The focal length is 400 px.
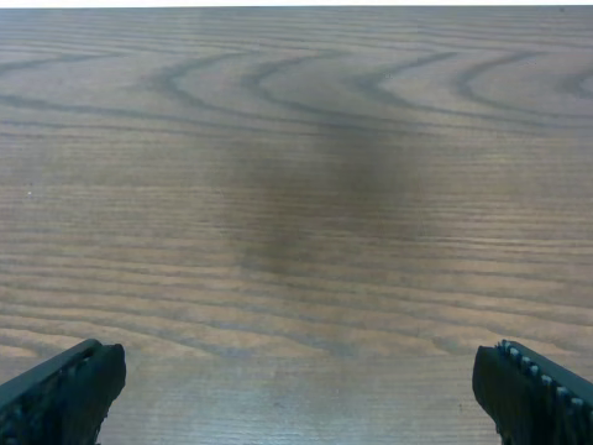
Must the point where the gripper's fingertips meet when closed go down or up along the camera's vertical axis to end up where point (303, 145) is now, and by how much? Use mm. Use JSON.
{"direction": "up", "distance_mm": 103}

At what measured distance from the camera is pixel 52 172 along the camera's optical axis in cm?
35.7

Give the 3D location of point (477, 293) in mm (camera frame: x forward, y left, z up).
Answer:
(314, -143, -56)

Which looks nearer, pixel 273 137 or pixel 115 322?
pixel 115 322

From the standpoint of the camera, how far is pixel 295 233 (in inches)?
13.16

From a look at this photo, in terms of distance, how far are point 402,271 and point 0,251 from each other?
0.331m

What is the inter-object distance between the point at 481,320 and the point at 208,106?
30.0 cm

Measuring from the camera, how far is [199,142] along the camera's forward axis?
1.199 feet

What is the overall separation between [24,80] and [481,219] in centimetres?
44.7

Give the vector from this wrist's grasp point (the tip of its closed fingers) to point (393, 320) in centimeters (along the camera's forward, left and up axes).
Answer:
(21.3, -7.4, -4.2)

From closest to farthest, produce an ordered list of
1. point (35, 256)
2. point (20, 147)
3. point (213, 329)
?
point (213, 329) < point (35, 256) < point (20, 147)

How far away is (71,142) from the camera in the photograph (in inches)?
14.47

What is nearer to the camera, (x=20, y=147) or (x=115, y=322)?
(x=115, y=322)

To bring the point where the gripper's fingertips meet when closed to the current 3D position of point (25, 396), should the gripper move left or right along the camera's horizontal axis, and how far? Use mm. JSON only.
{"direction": "left", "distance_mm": 45}

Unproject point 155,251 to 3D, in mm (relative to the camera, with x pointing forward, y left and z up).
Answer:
(331, 116, -24)

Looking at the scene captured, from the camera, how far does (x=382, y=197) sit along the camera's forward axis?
13.56 inches

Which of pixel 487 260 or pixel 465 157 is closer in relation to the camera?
pixel 487 260

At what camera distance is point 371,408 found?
287mm

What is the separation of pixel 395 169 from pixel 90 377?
0.312m

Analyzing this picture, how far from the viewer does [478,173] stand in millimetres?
351

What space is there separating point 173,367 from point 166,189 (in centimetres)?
14.7

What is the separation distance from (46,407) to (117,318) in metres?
0.266

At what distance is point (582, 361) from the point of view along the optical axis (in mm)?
295

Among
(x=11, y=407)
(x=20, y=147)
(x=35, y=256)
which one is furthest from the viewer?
(x=20, y=147)

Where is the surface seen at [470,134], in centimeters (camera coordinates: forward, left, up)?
(36.5, -15.9, 8.1)

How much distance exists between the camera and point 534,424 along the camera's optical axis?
0.073 metres

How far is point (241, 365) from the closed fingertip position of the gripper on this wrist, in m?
0.220
